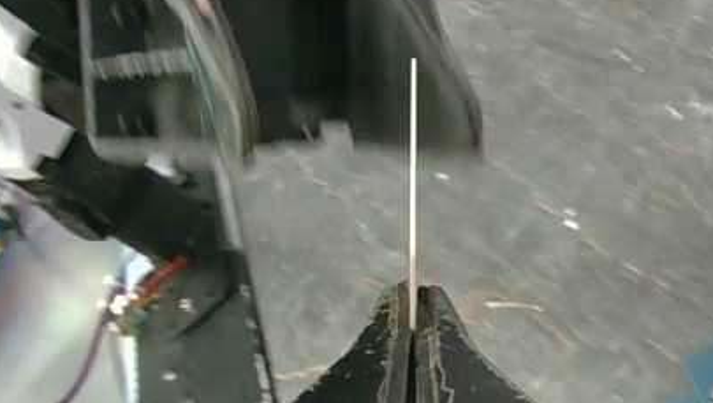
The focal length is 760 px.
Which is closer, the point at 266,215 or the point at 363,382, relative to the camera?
the point at 363,382

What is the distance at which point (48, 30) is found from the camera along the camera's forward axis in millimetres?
324

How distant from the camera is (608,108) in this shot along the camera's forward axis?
1.380ft

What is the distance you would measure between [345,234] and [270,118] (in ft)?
0.921

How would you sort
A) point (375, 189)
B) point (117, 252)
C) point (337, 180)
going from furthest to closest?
point (117, 252) > point (337, 180) > point (375, 189)

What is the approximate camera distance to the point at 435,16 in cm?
20.4

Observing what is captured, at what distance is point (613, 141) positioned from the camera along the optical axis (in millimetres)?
406

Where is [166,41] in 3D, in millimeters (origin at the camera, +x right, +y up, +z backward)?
(-49, 42, -204)

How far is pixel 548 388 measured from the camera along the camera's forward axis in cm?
35.2

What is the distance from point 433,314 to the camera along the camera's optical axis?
12.2 centimetres

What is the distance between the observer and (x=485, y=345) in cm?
39.0

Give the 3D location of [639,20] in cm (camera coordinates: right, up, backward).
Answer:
(16.9, 10.8, -44.0)

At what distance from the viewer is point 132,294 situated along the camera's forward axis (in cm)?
62.7

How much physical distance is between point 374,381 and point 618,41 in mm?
399

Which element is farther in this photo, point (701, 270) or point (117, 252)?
point (117, 252)

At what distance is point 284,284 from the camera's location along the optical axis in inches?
21.09

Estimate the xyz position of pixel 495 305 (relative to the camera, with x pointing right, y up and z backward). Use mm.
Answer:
(74, -55, -399)

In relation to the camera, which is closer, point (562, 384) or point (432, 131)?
point (432, 131)

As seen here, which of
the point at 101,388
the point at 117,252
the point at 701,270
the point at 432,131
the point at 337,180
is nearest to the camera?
the point at 432,131

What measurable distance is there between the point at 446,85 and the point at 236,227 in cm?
44.6

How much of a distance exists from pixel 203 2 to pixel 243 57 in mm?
56

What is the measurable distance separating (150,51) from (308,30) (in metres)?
0.053

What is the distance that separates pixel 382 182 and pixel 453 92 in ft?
1.107
